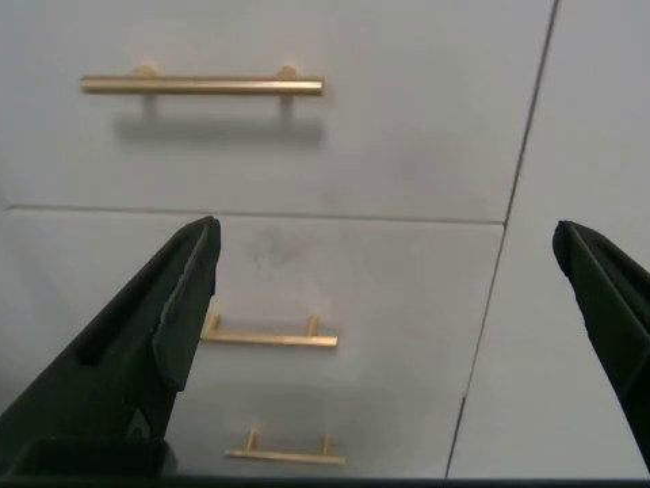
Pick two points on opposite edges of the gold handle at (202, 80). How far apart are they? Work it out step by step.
Actual span ≈ 14.6 cm
Edge pixels: (81, 79), (322, 81)
Span in the image = √((322 - 81)² + (81 - 79)²) = 241 px
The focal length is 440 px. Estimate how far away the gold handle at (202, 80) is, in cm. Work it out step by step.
Distance from the camera = focal length · actual span / span in the image = 440 · 14.6 / 241 = 26.7 cm
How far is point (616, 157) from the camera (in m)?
0.324
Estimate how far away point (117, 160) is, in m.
0.331
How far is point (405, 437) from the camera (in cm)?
60.6
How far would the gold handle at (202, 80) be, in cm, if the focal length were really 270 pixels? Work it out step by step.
Distance from the camera = focal length · actual span / span in the image = 270 · 14.6 / 241 = 16.4 cm
